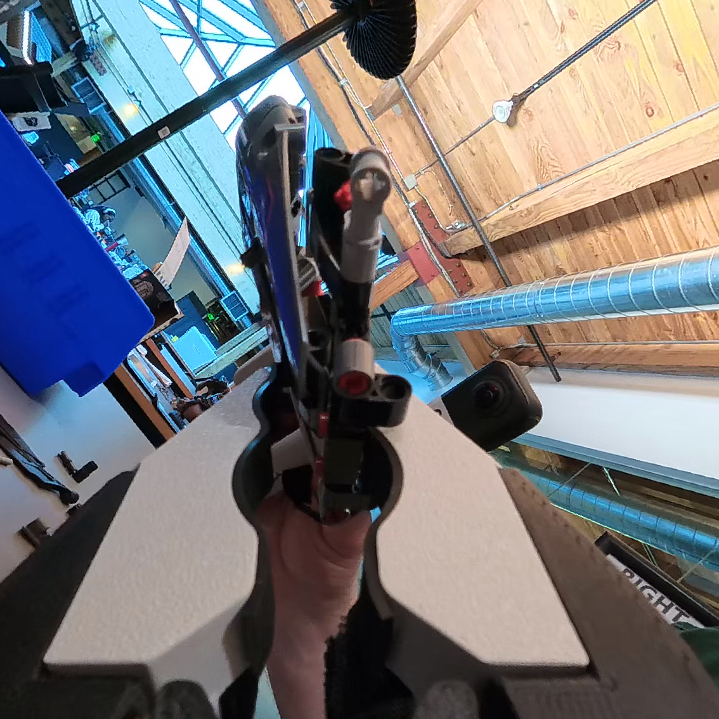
Depth estimate for the spot at column 409, row 709, please.
[A] 32.8 cm
[B] 7.1 cm
[C] 11.9 cm
[D] 19.7 cm

D

Estimate depth: the spot at column 562, row 112.
[A] 109.3 cm
[B] 590.7 cm
[C] 191.8 cm
[D] 336.6 cm

D

Is the spot at column 473, row 658 farther from the camera than the spot at column 717, row 197, or is it the other way around?
[A] the spot at column 717, row 197
[B] the spot at column 473, row 658

A

how much further back is the spot at column 335, row 324 compared to the spot at column 515, row 571
[A] 15.9 cm
[B] 7.6 cm
[C] 3.6 cm

C

what is distance between the spot at column 473, row 658 and the spot at column 409, row 709
[A] 4.9 cm
[B] 9.2 cm
[C] 17.5 cm
[D] 33.3 cm

C

How far is the spot at column 636, row 252 from me, looking through this camera?
[A] 158.8 cm
[B] 347.5 cm
[C] 234.9 cm
[D] 514.2 cm

B

Distance of the spot at column 717, row 197 relative to the spot at column 515, row 571?
[A] 341.7 cm
[B] 166.0 cm

A

